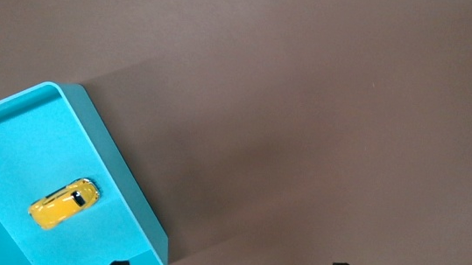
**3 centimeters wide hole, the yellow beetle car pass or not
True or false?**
false

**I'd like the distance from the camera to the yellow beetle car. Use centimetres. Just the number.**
51.4

